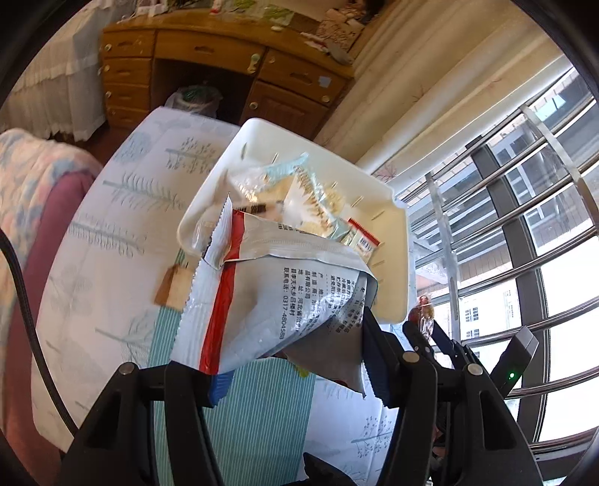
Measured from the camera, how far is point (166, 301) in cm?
25.1

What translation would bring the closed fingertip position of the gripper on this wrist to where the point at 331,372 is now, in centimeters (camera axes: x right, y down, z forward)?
(1.6, 2.0, -3.5)

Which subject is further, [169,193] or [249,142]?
[249,142]

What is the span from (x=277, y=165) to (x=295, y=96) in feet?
2.313

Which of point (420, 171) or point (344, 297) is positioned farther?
point (420, 171)

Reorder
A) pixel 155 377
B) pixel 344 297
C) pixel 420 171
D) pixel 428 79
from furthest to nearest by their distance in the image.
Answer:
pixel 420 171
pixel 428 79
pixel 344 297
pixel 155 377

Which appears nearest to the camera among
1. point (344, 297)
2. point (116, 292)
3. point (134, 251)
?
point (344, 297)

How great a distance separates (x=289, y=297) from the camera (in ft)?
0.280

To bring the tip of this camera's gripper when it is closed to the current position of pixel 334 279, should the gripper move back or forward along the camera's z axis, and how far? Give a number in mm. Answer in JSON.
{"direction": "back", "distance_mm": 35}

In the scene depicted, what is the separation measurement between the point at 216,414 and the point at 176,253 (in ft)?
0.739

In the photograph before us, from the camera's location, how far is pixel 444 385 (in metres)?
0.061

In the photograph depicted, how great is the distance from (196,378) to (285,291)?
0.153 ft

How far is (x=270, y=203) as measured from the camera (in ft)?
0.864

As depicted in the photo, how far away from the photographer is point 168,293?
0.256 m

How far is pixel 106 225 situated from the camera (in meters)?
0.251

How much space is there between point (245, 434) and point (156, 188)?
0.385 metres

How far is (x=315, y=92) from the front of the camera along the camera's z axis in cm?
76.3

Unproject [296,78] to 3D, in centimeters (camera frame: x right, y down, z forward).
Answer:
(-0.7, -68.8, 71.0)

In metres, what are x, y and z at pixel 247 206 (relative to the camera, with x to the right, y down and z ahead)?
(-0.059, -0.054, 0.258)

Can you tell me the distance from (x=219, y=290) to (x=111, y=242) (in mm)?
289

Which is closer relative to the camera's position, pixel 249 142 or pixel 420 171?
pixel 249 142

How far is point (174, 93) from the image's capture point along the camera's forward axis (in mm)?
900

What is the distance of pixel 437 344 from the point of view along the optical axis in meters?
0.235

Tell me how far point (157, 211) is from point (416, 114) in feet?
1.576

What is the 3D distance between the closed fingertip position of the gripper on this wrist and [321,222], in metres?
0.215

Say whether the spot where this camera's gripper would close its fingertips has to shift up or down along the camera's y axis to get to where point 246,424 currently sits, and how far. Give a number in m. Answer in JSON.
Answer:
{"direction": "down", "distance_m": 0.192}

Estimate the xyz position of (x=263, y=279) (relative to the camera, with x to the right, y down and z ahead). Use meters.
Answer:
(-0.013, 0.010, 0.087)
